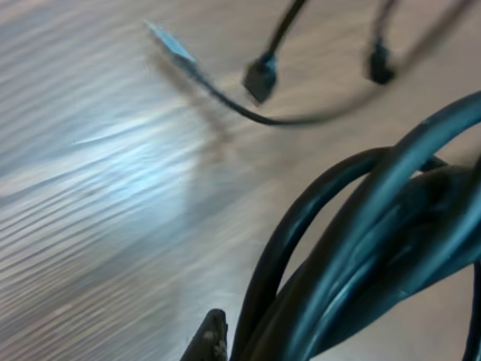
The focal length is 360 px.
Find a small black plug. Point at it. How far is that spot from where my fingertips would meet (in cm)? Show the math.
Where the fingertips would meet: at (247, 330), depth ≈ 9.5 cm
Small black plug: at (258, 82), depth ≈ 27.5 cm
Ahead = object depth - fingertip depth = 27.5 - 9.5 = 18.0 cm
Right of the fingertips ≈ 0.7 cm
Down from the fingertips ≈ -12.4 cm
Straight-line distance = sqrt(ahead^2 + right^2 + down^2) = sqrt(18.0^2 + 0.7^2 + (-12.4)^2) = 21.9 cm
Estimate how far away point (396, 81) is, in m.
0.322
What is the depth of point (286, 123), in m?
0.279
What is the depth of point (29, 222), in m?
0.212
